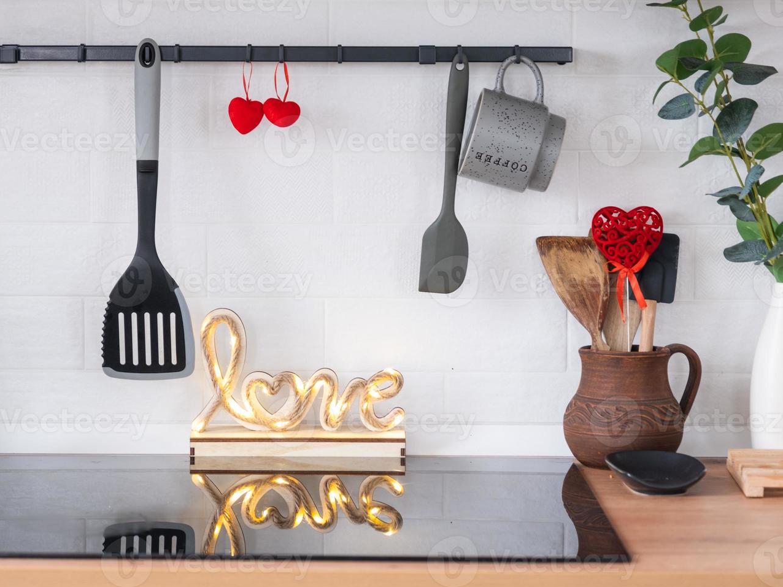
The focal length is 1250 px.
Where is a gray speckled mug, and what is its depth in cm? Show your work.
Position in the image: (513, 137)
Endpoints: (506, 187), (522, 56)
Size in the image = √((522 − 506)² + (187 − 56)²) = 132 px
Actual size ≈ 12.4 cm
Depth = focal length × actual size ÷ size in the image = 1250 × 12.4 ÷ 132 = 117.4 cm
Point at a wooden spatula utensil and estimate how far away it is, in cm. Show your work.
Position in the image: (578, 280)
Endpoints: (558, 236), (609, 349)
Size in the image = √((609 − 558)² + (349 − 236)²) = 124 px
Actual size ≈ 11.7 cm
Depth = focal length × actual size ÷ size in the image = 1250 × 11.7 ÷ 124 = 117.9 cm
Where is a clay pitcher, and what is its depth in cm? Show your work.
Position in the image: (627, 403)
Endpoints: (566, 438), (701, 362)
Size in the image = √((701 − 566)² + (438 − 362)²) = 155 px
Actual size ≈ 14.2 cm
Depth = focal length × actual size ÷ size in the image = 1250 × 14.2 ÷ 155 = 114.5 cm
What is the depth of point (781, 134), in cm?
115.3
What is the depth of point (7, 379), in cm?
125.4
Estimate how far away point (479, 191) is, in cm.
123.3
